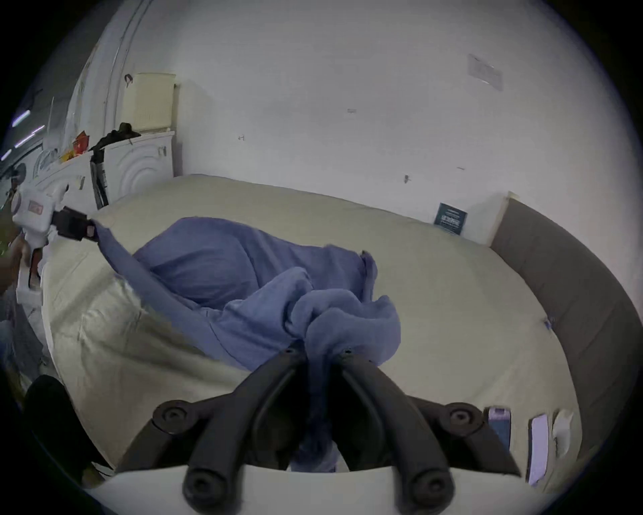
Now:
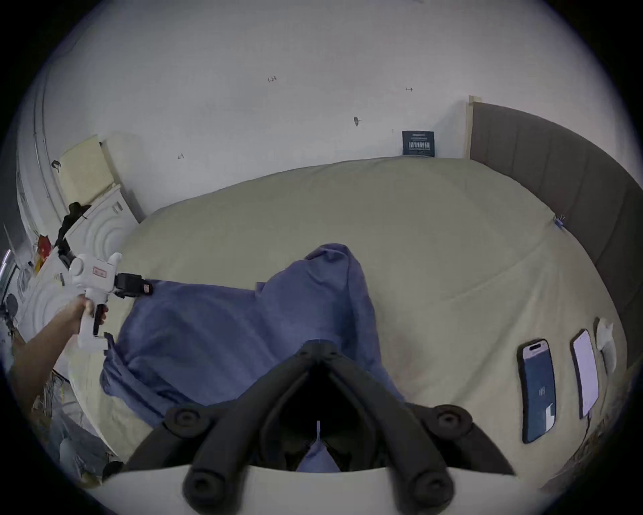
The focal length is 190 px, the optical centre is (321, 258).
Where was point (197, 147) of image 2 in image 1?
[259, 137]
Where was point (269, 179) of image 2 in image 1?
[311, 196]
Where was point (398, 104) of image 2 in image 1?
[446, 178]
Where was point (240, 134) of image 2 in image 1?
[303, 145]
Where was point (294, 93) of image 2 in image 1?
[364, 131]
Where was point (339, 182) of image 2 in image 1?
[374, 225]
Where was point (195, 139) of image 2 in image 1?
[261, 130]
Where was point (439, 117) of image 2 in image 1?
[476, 202]
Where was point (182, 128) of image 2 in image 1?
[254, 113]
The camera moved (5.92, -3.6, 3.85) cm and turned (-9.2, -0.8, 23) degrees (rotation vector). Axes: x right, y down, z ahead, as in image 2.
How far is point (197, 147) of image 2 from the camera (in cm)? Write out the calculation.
Same point in image 1: (259, 137)
Lens distortion: too large to triangulate
Estimated depth ≈ 78.0 cm
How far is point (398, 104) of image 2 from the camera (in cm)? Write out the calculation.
Same point in image 1: (446, 178)
Lens distortion: too large to triangulate
Estimated depth ≈ 64.8 cm
